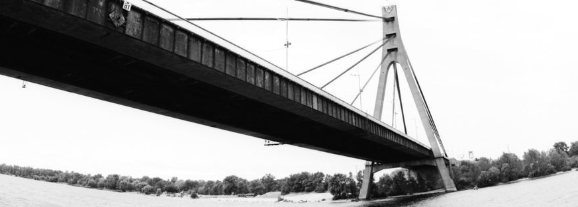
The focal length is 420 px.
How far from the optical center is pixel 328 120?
123 feet

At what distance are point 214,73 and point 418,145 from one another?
4710cm

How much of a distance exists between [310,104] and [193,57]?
12.9 meters

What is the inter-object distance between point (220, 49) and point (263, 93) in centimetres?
507

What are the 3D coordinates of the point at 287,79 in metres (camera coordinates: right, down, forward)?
(-0.11, -1.76, 30.59)

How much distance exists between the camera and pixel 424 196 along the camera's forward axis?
66.2m

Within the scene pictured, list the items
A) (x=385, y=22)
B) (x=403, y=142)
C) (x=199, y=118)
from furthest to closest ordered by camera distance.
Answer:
1. (x=385, y=22)
2. (x=403, y=142)
3. (x=199, y=118)

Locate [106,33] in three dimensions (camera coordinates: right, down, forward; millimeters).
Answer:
(-8513, -3281, 19034)

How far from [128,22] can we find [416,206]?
3452 cm

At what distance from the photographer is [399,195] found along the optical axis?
3157 inches

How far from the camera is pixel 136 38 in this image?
19.8 metres

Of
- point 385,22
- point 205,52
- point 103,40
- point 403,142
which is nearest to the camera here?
point 103,40

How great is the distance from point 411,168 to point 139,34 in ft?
215

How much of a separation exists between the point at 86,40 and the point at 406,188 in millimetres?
72084

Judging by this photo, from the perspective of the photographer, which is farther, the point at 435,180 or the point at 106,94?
the point at 435,180

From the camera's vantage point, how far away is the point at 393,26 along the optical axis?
6551 cm

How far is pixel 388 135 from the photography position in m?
51.2

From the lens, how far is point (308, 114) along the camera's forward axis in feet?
115

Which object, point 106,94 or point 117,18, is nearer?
point 117,18

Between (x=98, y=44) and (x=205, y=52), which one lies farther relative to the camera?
(x=205, y=52)

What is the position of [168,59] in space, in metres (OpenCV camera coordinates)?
(-6.55, -2.41, 22.29)

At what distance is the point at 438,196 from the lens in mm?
58312

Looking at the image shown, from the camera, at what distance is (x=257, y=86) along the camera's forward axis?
90.4 ft
